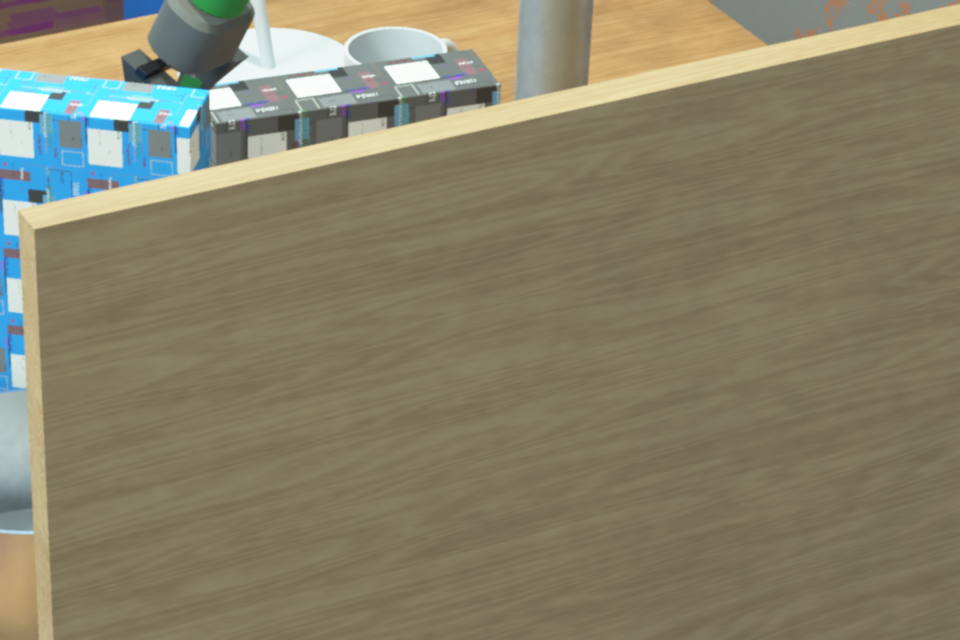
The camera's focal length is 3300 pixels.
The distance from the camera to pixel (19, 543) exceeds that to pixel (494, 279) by 40 cm.
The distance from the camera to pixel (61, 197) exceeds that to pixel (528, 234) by 47 cm.
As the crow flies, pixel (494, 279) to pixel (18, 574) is 54 cm.
